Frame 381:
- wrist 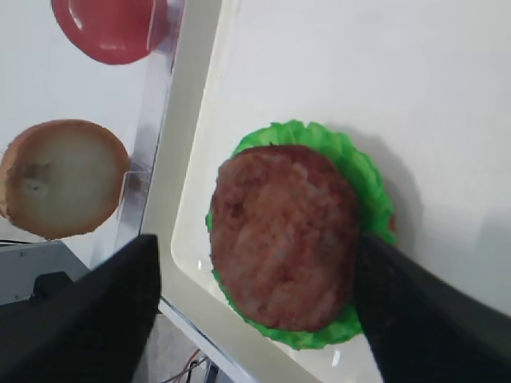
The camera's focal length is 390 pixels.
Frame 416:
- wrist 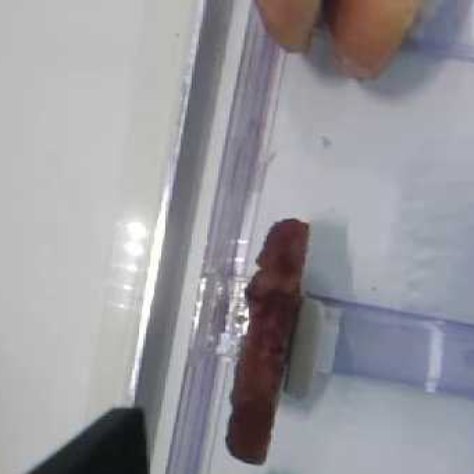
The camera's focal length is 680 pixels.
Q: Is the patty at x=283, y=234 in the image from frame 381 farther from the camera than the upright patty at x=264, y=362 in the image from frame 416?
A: no
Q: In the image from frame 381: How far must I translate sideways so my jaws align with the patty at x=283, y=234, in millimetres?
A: 11 mm right
